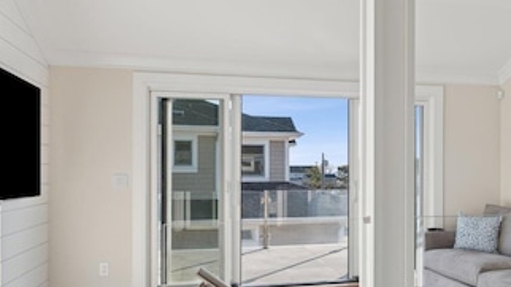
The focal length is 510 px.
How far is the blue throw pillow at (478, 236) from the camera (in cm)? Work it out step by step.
Endpoints: (454, 233), (500, 233)
True size ~ 35.6 cm
Size in pixels = 500 - 454 = 46 px
Depth = focal length * true size / size in pixels = 510 * 35.6 / 46 = 394.7 cm
